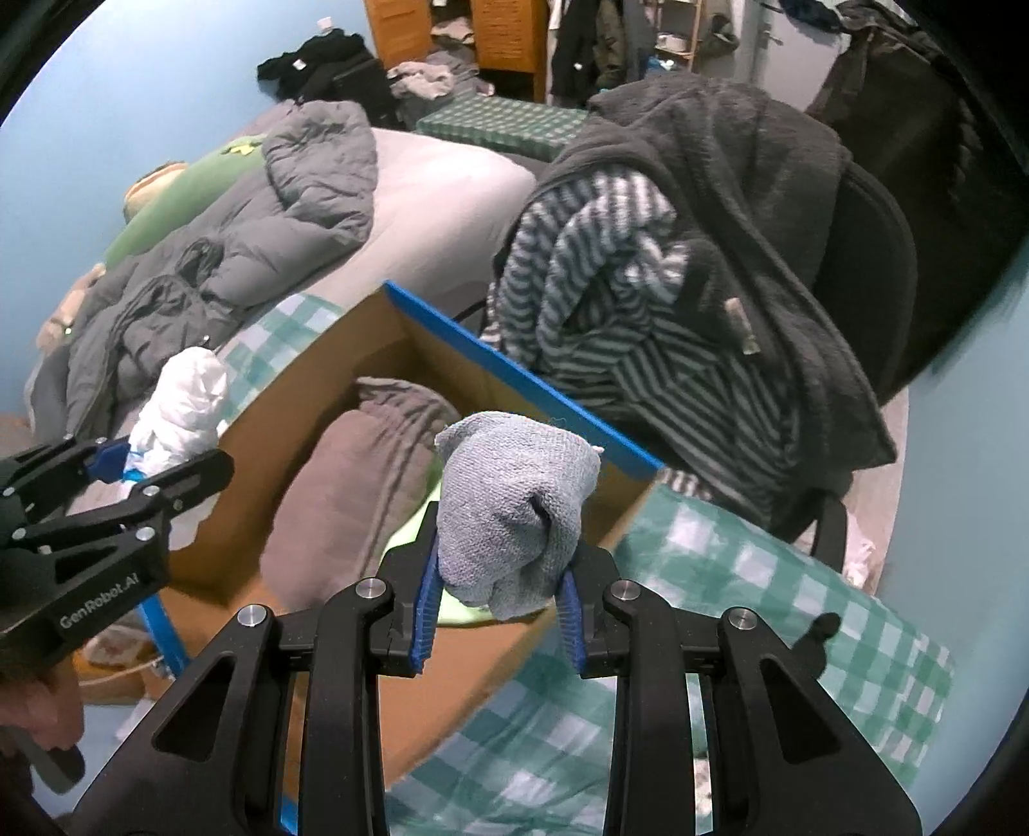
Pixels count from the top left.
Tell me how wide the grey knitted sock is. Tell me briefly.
The width across the grey knitted sock works out to 0.035 m.
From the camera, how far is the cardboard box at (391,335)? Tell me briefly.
Measured from the camera, the cardboard box at (391,335) is 0.304 m away.
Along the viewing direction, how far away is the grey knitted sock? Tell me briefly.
Measured from the camera, the grey knitted sock is 0.087 m away.
